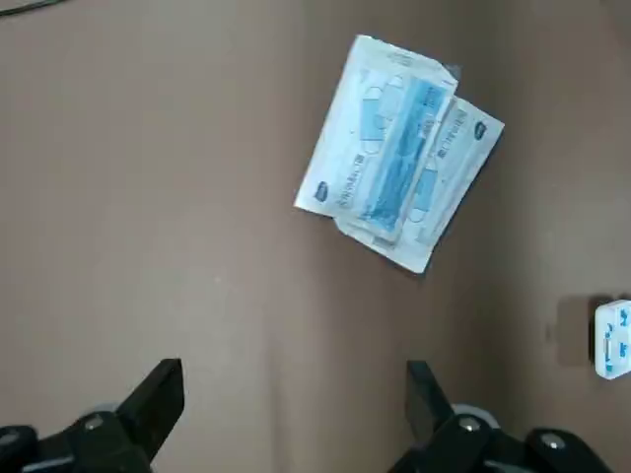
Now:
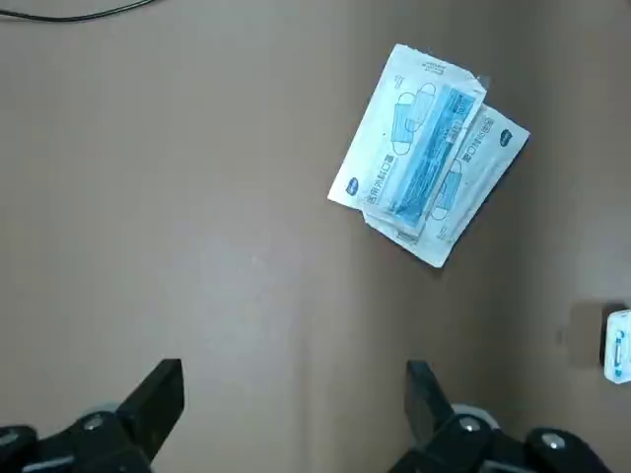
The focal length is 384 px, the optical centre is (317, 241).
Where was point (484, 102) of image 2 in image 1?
[456, 94]
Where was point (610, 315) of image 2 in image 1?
[598, 309]
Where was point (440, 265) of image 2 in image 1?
[421, 270]
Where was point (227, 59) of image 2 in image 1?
[173, 58]
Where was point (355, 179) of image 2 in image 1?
[324, 184]
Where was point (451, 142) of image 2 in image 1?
[423, 137]
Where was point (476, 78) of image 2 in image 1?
[446, 68]
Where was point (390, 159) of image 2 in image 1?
[361, 159]
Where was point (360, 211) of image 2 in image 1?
[331, 217]
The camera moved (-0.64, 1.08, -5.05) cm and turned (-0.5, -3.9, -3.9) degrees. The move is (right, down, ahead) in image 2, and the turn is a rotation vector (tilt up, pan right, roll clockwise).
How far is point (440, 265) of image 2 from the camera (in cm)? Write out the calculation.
In image 1: (421, 270)
Lens distortion: small
Corrected for the turn = (421, 270) rotated by (0.5, 3.9, 3.9) degrees = (447, 275)
Parallax in y = 275 − 265 = 10 px
Pixels from centre = 275 − 241 = 34 px
Depth = (focal length × move down − pixels from centre × move ahead) / parallax = (384 × 1.08 − 34 × (-5.05)) / 10 = (414.72 − (-171.7)) / 10 = 586.42 / 10 = 58.6 cm
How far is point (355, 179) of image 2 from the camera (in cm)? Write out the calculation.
In image 1: (324, 184)
Lens distortion: small
Corrected for the turn = (324, 184) rotated by (0.5, 3.9, 3.9) degrees = (354, 182)
Parallax in y = 182 − 179 = 3 px, too small to triangulate
Depth ≈ 56.9 cm
